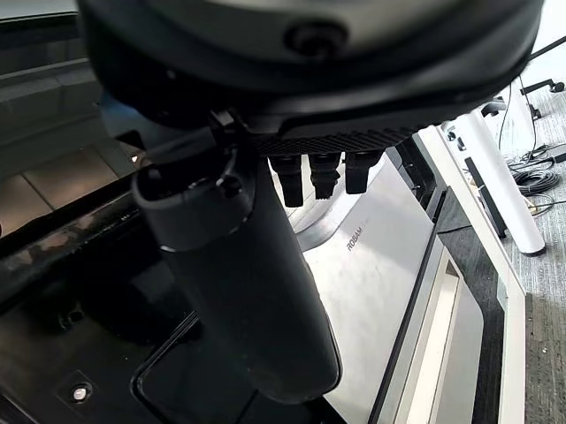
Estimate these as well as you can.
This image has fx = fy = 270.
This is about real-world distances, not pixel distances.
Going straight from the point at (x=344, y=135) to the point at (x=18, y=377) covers 16.9 centimetres.
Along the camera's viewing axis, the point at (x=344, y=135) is 6.7 centimetres out.
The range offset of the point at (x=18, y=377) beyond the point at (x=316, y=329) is 3.2 centimetres.
